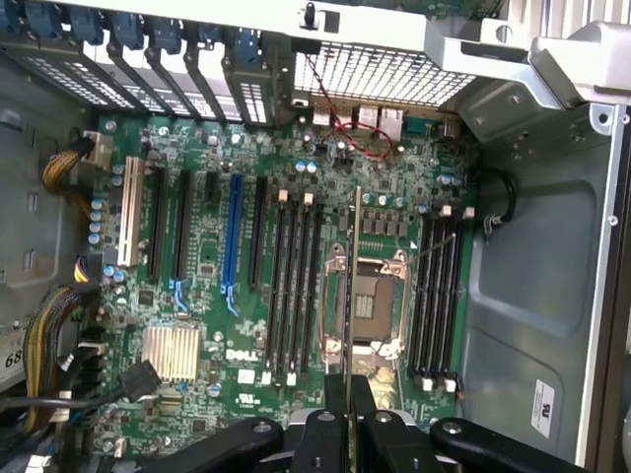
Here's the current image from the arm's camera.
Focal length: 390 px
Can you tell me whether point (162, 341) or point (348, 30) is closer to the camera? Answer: point (348, 30)
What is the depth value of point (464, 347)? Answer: 0.338m
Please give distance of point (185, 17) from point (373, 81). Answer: 0.131m
